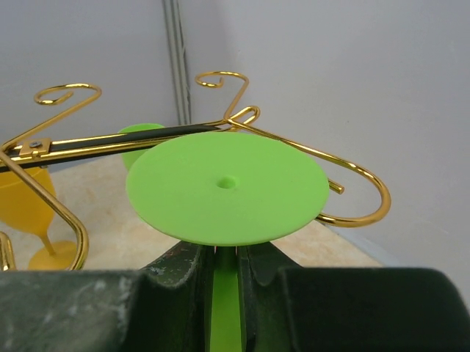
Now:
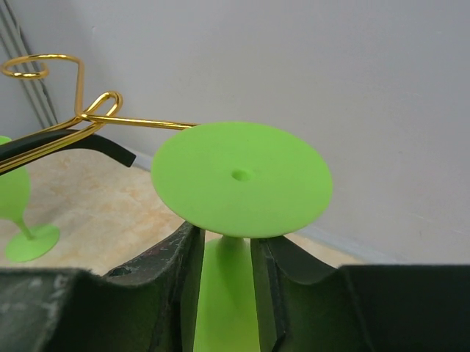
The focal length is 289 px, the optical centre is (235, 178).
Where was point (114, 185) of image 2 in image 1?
hidden
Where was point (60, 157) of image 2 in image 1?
hidden
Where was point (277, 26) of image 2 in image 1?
[402, 64]
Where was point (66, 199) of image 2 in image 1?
hidden
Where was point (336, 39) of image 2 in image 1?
[465, 81]
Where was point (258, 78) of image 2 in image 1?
[374, 110]
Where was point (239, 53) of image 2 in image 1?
[360, 85]
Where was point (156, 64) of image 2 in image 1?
[283, 86]
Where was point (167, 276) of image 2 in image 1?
on the gripper
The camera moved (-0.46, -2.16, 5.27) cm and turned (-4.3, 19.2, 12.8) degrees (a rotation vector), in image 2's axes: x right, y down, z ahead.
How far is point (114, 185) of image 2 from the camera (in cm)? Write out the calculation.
Match in image 1: hidden, so can't triangulate
Depth by eye ≈ 55.6 cm
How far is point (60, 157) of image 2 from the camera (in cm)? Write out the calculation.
Match in image 1: hidden, so can't triangulate
Depth by eye ≈ 64.0 cm
